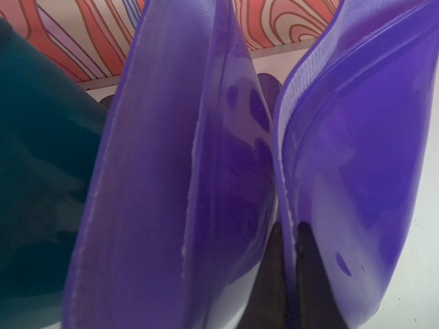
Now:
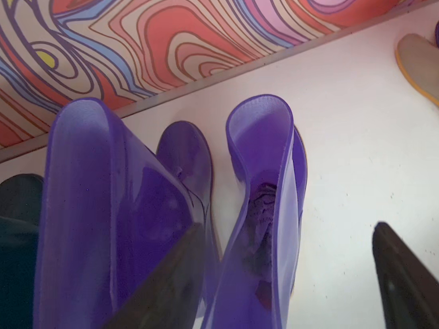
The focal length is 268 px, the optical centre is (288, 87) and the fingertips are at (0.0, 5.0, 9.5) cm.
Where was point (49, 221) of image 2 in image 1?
[135, 64]
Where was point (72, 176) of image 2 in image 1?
[166, 40]
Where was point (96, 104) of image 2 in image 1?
out of view
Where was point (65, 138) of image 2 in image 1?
out of view
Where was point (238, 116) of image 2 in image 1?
out of view
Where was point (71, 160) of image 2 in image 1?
[167, 25]
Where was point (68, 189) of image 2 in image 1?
[161, 50]
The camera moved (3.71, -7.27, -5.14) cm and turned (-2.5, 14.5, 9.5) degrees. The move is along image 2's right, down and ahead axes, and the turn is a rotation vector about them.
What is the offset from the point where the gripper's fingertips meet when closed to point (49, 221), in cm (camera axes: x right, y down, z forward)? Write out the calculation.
Match in image 1: (135, 64)
Lens distortion: small
Corrected for the turn = (135, 64) rotated by (2.5, -14.5, -9.5) degrees = (23, 84)
Shift in y = 84 - 221 = -137 px
Pixels from centre = 84 - 87 = -3 px
Depth = (focal length * move down - pixels from centre * move ahead) / shift = (268 * (-7.27) - (-3) * (-5.14)) / (-137) = (-1948.36 - 15.42) / (-137) = -1963.78 / (-137) = 14.3 cm
Right of the camera ~ -12.8 cm
Down from the camera ~ 6.8 cm
Offset = (right, down, depth) - fingertips = (-12.8, 6.8, 14.3) - (0.0, 5.0, 9.5) = (-12.8, 1.8, 4.8) cm
Would closing now pinch that exact spot? no
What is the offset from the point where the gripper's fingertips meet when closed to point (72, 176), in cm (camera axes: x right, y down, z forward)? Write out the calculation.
Match in image 1: (166, 40)
Lens distortion: small
Corrected for the turn = (166, 40) rotated by (2.5, -14.5, -9.5) degrees = (61, 49)
Shift in y = 49 - 176 = -127 px
Pixels from centre = 49 - 87 = -38 px
Depth = (focal length * move down - pixels from centre * move ahead) / shift = (268 * (-7.27) - (-38) * (-5.14)) / (-127) = (-1948.36 - 195.32) / (-127) = -2143.68 / (-127) = 16.9 cm
Right of the camera ~ -13.7 cm
Down from the camera ~ 5.2 cm
Offset = (right, down, depth) - fingertips = (-13.7, 5.2, 16.9) - (0.0, 5.0, 9.5) = (-13.7, 0.2, 7.4) cm
Would closing now pinch that exact spot? no
